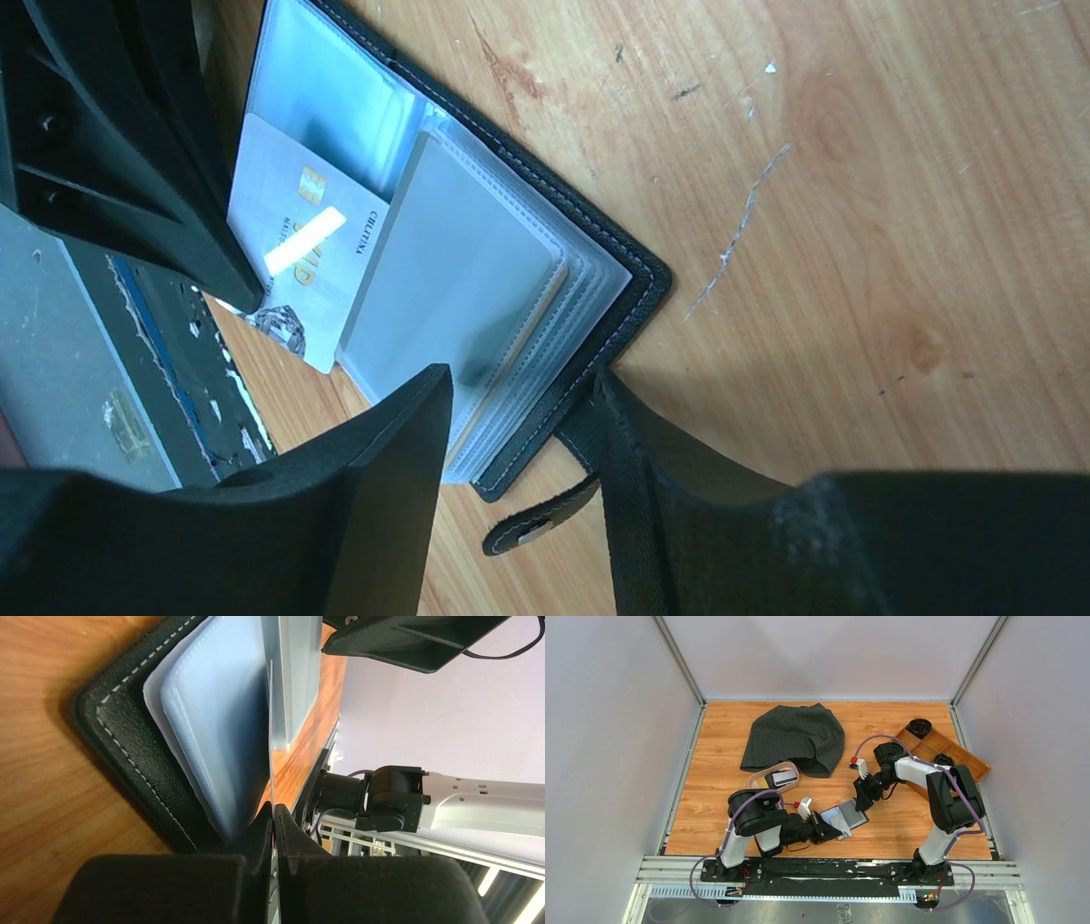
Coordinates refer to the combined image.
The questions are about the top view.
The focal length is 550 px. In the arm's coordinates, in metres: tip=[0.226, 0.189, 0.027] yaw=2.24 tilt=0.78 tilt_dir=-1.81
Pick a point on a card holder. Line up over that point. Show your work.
Card holder: pixel (462, 270)
Spot straight below the gripper: (518, 377)
Error right in the picture: about -0.015 m
Error up in the picture: about 0.029 m
Picture right, in the arm's axes = (cos(yaw), sin(yaw)) = (cos(2.24), sin(2.24)) = (-0.620, 0.784)
Picture up, in the arm's axes = (-sin(yaw), cos(yaw)) = (-0.784, -0.620)
Move = error right * picture right + error up * picture up = -0.015 * (-0.620, 0.784) + 0.029 * (-0.784, -0.620) = (-0.013, -0.030) m
New position = tip + move = (0.226, 0.189) + (-0.013, -0.030) = (0.213, 0.159) m
Distance to move = sqrt((-0.013)^2 + (-0.030)^2) = 0.033 m
Already lined up (within 0.02 m)? 0.033 >= 0.02, so no
